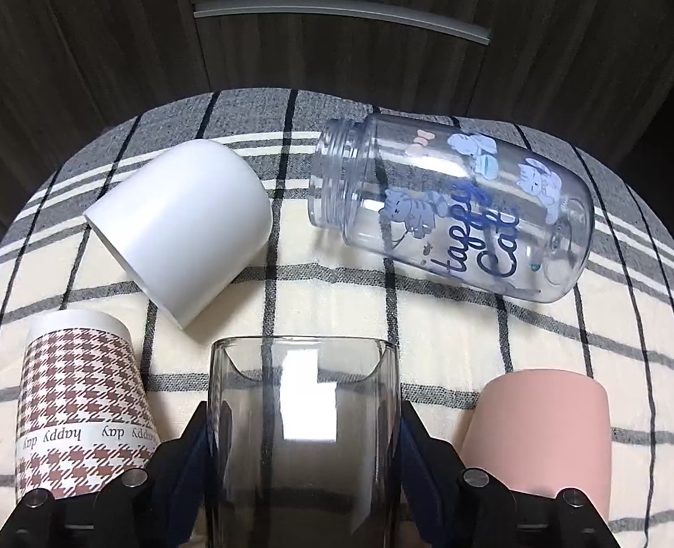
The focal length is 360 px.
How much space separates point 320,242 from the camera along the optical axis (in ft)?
0.601

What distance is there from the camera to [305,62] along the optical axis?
663 mm

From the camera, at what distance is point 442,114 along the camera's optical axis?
0.718m

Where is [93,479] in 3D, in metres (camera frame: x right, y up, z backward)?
(-0.068, -0.056, -0.069)

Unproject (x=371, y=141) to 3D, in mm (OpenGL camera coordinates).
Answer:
(14, 53, -134)

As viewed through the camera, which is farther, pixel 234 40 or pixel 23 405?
pixel 234 40

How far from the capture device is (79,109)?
0.711 m

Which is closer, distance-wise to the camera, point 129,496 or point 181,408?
point 129,496

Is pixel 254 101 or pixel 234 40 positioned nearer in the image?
pixel 254 101

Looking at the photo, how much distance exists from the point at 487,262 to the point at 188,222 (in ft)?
0.375

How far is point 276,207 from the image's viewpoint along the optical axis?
7.63 inches

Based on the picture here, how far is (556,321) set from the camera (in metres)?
0.170

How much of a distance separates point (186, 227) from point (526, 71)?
746 mm

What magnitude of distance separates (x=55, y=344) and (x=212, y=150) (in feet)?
0.317

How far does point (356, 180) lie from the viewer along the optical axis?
0.134 meters

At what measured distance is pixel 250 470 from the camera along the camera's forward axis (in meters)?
0.084

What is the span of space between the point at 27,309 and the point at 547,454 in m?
0.263

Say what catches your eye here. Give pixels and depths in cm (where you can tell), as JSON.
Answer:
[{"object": "smoky clear glass cup", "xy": [305, 476]}, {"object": "houndstooth paper cup", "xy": [80, 395], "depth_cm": 8.6}, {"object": "white cup", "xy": [184, 234], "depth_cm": 11.8}, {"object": "pink cup", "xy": [541, 441], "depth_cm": 8.8}, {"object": "checked cloth", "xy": [334, 291], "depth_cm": 17.0}]
